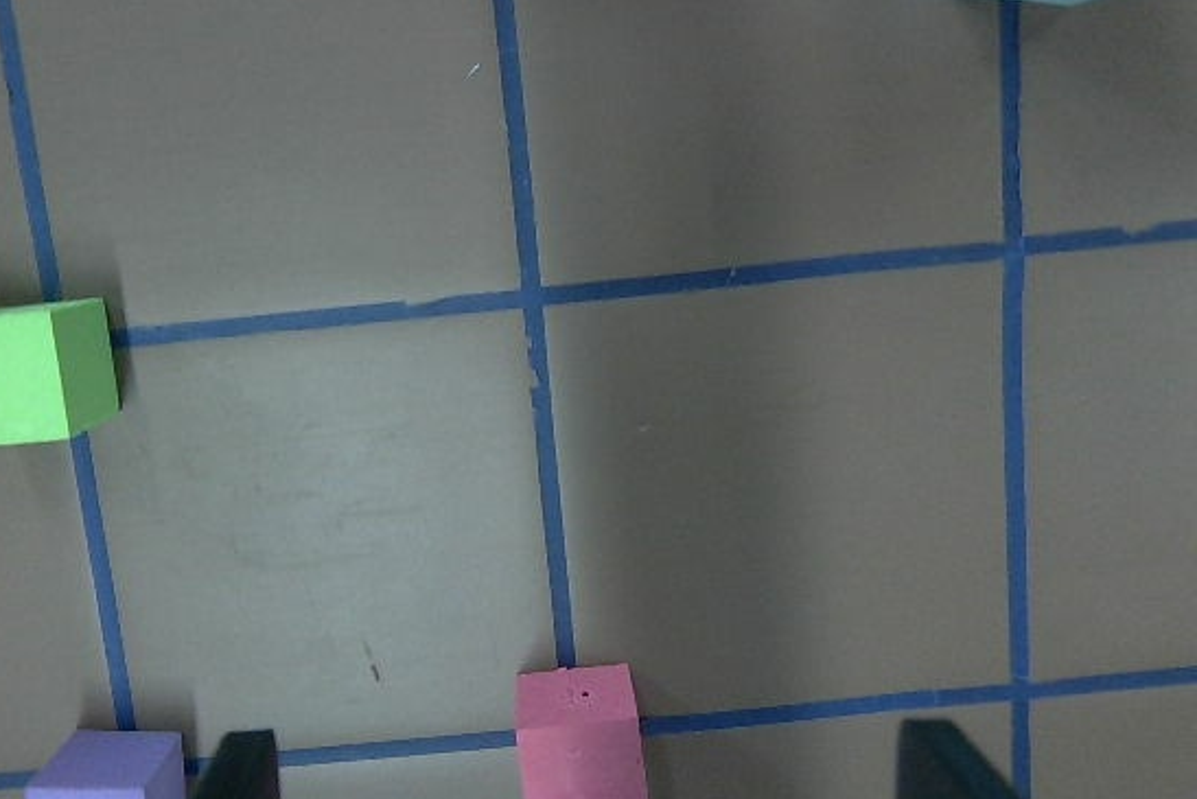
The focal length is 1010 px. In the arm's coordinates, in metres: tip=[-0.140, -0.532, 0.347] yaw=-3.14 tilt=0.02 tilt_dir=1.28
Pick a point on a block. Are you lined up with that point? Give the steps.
Block: pixel (18, 377)
Spot straight below the gripper: (535, 404)
Offset right in the image ≈ -0.233 m
Offset up in the image ≈ 0.026 m
Image right, in the arm's axes = (cos(yaw), sin(yaw)) = (cos(-3.14), sin(-3.14)) = (-1.000, -0.002)
Image up, in the arm's axes = (-sin(yaw), cos(yaw)) = (0.002, -1.000)
Move = offset right · image right + offset up · image up = -0.233 · (-1.000, -0.002) + 0.026 · (0.002, -1.000) = (0.233, -0.026) m
Goal = tip + move = (-0.140, -0.532) + (0.233, -0.026) = (0.093, -0.558) m
Length of the move = √(0.233² + (-0.026)²) = 0.234 m
Lined up (within 0.02 m)? 0.234 ≥ 0.02, so no
